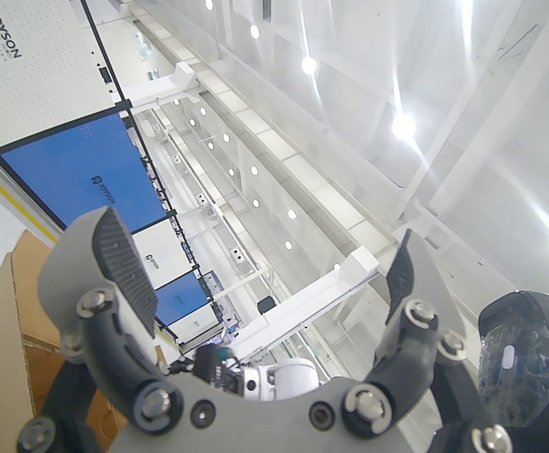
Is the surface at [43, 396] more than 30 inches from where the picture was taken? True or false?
false
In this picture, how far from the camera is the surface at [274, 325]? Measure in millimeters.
The surface at [274, 325] sits about 5923 millimeters away.
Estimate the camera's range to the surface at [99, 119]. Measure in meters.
2.080 meters or so.
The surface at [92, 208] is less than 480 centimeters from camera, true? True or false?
true
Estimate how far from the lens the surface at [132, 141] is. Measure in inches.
It's 92.6 inches away.
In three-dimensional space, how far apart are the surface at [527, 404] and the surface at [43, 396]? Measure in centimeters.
77.7 centimeters
